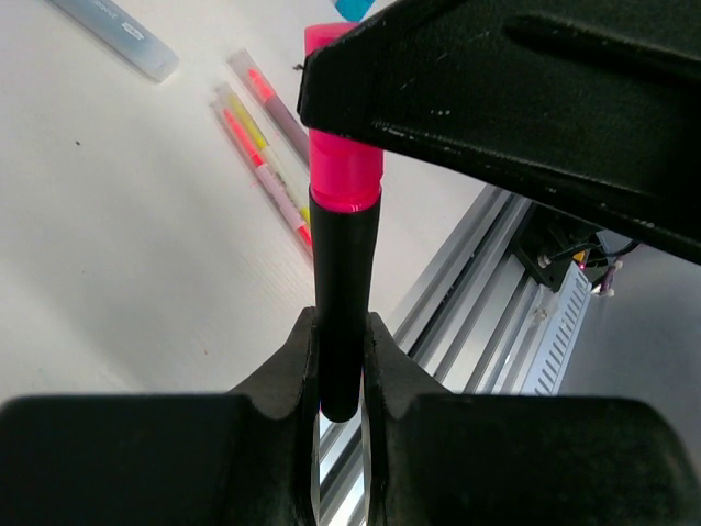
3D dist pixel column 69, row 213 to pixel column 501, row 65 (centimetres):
23.0
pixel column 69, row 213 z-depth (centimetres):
22.2
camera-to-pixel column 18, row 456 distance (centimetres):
3.1
